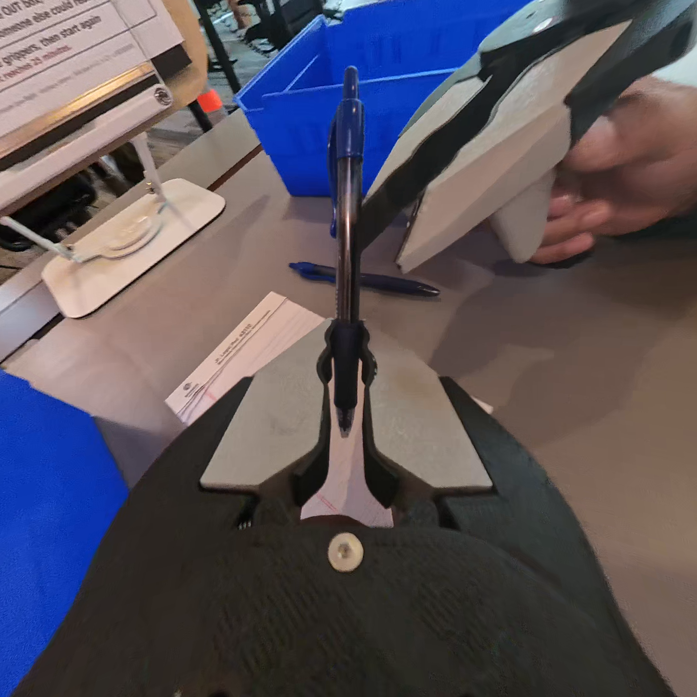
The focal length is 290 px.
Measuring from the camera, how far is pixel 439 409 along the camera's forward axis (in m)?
0.083

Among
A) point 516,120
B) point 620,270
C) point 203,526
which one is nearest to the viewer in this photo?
point 203,526

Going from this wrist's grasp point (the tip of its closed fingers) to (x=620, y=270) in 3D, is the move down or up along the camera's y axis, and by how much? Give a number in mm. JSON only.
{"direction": "up", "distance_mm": 40}

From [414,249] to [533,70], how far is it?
8.2 centimetres

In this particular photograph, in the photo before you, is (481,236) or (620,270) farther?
(481,236)

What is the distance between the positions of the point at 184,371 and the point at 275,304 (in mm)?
96

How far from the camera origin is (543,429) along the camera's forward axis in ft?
0.546

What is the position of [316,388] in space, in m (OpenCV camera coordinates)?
(-0.010, 0.012, 0.090)

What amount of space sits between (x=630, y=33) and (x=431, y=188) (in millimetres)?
72

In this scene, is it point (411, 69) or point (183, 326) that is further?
point (411, 69)

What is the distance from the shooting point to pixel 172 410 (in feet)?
0.761

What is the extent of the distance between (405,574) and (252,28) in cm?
337.9

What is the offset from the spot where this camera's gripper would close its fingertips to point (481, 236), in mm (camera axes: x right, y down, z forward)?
(115, -82, 99)

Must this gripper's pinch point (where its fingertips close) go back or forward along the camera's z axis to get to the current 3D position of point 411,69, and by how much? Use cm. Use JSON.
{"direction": "forward", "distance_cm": 20.6}

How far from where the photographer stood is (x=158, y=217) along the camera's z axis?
1.262 feet

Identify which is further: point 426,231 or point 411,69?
point 411,69

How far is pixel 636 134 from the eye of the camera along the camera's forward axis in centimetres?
12.2

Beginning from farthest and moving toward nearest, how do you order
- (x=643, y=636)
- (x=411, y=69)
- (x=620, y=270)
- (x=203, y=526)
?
(x=411, y=69) → (x=620, y=270) → (x=643, y=636) → (x=203, y=526)

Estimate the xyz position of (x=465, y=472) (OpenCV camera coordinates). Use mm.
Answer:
(27, 28, 67)

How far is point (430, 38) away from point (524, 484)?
46.9cm

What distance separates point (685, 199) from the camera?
15.5 centimetres

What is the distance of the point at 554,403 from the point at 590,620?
5.98 inches

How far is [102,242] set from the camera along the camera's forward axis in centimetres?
38.6

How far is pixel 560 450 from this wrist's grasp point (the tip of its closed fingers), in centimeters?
13.6

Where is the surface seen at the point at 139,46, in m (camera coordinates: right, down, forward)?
(-0.175, -0.254, 0.245)

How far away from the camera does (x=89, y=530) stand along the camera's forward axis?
14.6 centimetres

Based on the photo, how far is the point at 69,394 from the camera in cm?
26.6
